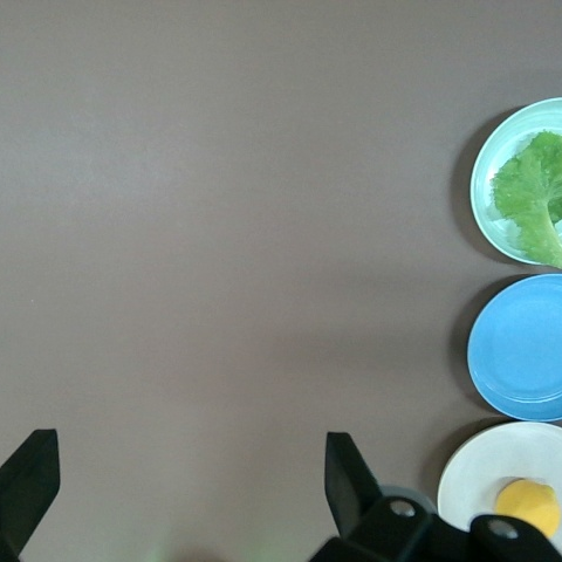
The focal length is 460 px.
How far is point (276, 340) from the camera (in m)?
0.621
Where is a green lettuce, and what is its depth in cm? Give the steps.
Location: (542, 186)
Opposite edges: (528, 256), (553, 133)
Size in pixels = sqrt((553 - 528)**2 + (256 - 133)**2) = 126 px
Real size ~ 15.1 cm
Depth = focal length * real size / size in pixels = 460 * 15.1 / 126 = 55.1 cm
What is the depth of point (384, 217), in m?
0.587
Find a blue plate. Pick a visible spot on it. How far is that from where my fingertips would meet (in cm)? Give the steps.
Where the fingertips would meet: at (191, 457), depth ~ 16.4 cm
Blue plate: at (529, 338), depth ~ 59.8 cm
Forward = object depth - fingertip depth = 59.8 - 16.4 = 43.4 cm
Right of the fingertips ~ 42.2 cm
Down from the fingertips ~ 0.8 cm
Total distance = sqrt(forward**2 + right**2 + down**2) = sqrt(43.4**2 + 42.2**2 + 0.8**2) = 60.5 cm
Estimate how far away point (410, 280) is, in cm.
59.9
